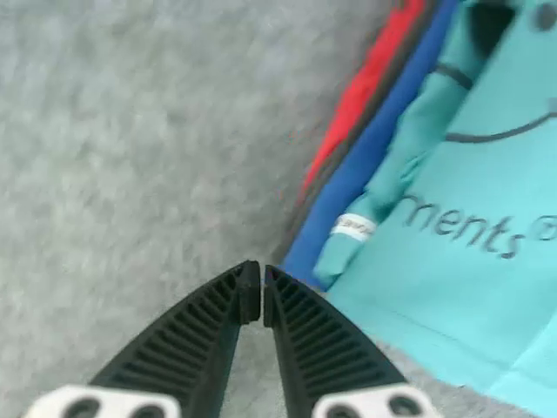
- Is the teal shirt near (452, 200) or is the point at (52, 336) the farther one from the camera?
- The point at (52, 336) is further.
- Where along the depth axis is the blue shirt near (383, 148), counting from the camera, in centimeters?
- The blue shirt near (383, 148) sits about 17.2 centimeters away.
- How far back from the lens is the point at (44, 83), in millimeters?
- Maybe 205 millimeters.
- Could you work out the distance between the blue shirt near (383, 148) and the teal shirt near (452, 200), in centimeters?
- Just about 3.6 centimeters.
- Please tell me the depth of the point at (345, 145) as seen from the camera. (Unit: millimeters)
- That's 185 millimeters.
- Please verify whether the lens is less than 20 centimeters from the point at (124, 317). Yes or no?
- No
